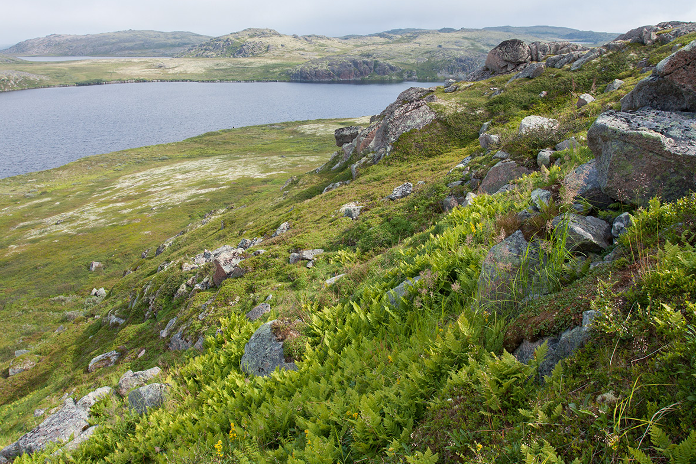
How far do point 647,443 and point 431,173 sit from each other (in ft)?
79.1

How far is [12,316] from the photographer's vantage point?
37.9 metres

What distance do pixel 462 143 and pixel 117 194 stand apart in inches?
3103

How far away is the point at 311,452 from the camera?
518cm

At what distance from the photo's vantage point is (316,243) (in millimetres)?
19218

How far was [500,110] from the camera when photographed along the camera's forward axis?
33396mm

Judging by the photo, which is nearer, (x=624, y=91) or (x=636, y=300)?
(x=636, y=300)

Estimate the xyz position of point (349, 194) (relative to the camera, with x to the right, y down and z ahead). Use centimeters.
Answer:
(14, -301, 2826)

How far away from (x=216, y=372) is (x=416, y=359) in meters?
6.77

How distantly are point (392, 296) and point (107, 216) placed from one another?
74.5m

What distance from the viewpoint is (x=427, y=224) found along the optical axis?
650 inches

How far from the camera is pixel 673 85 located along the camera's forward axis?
787 centimetres

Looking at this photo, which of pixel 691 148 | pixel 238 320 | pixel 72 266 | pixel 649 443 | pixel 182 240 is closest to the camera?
pixel 649 443

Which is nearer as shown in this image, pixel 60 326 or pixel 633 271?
pixel 633 271

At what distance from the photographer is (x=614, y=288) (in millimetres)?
4742

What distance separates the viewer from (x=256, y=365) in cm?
960

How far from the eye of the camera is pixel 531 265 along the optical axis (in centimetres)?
652

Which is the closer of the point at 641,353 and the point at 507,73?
the point at 641,353

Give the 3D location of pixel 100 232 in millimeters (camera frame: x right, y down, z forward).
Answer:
(-42292, 102, 59838)

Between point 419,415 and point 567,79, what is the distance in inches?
1495

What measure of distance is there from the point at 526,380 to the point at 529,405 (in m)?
0.57

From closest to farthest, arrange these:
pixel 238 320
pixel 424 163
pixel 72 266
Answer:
pixel 238 320
pixel 424 163
pixel 72 266

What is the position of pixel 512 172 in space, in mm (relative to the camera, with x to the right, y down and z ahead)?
(6960, -2530, 14815)
